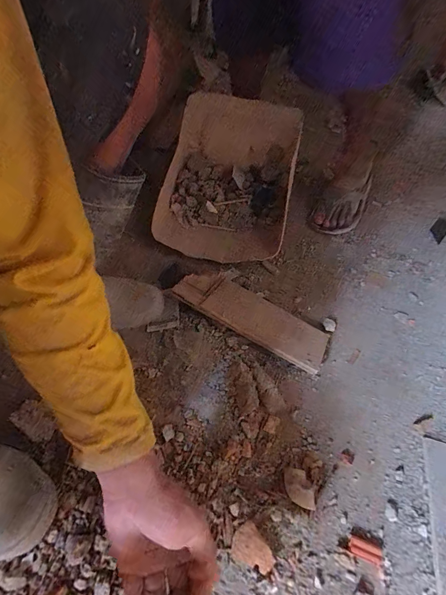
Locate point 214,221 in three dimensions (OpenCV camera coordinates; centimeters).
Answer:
(-2.1, -18.4, 77.8)

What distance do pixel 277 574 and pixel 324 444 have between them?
167 mm

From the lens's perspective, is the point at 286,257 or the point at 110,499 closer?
the point at 110,499

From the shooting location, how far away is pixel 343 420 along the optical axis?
513 millimetres

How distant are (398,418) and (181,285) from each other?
1.378 feet

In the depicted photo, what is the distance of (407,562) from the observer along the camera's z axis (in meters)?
0.409

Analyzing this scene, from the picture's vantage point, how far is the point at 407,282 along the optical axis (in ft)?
2.322

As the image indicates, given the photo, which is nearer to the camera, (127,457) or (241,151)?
(127,457)

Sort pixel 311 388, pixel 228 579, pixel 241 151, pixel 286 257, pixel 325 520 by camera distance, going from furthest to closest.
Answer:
pixel 241 151, pixel 286 257, pixel 311 388, pixel 325 520, pixel 228 579

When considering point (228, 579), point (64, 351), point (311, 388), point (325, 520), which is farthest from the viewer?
point (311, 388)

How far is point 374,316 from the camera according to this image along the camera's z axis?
2.107 ft

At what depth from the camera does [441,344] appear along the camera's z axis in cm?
61.1

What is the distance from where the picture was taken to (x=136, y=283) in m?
0.615

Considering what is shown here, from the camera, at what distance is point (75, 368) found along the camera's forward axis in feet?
0.932

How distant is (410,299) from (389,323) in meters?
0.096

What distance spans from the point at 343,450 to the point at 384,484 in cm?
6.3

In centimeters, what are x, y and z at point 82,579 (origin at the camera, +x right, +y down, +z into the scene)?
(-15.4, 30.8, 36.5)

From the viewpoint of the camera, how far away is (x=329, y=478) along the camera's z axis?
46.0cm

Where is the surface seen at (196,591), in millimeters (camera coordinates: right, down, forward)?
(-25, 272, 311)

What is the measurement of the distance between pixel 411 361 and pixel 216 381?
1.152 feet

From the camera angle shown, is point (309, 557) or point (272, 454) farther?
point (272, 454)

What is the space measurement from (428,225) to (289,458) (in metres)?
0.698

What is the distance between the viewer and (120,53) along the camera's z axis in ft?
1.060
